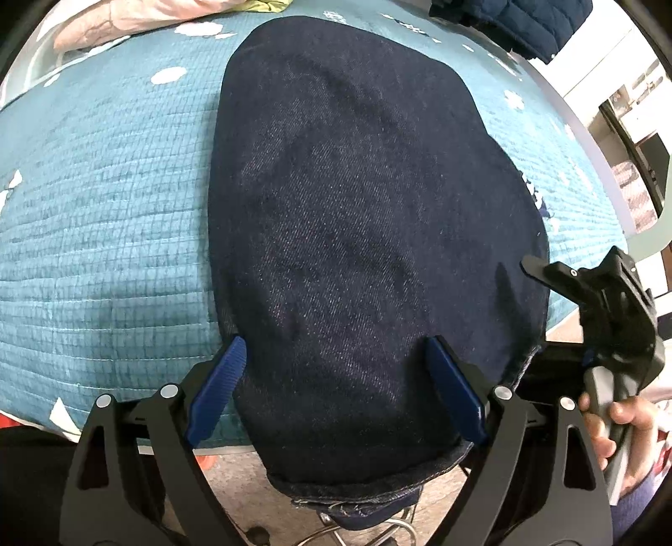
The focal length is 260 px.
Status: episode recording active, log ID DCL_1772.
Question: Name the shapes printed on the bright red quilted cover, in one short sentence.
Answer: The quilted cover is blue, not red, and has white spots and other small white shapes.

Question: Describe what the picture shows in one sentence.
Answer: A folded dark denim garment lies on a blue quilted surface with white shapes on it, with two black gripper jaws with blue pads at its lower edge and a hand at the right.

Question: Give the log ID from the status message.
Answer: DCL_1772

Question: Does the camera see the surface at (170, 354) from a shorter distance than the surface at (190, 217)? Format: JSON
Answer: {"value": true}

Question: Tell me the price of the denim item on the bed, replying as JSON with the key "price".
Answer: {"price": "can't tell from the photo"}

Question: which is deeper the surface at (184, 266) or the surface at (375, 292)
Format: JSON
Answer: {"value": "surface at (184, 266)"}

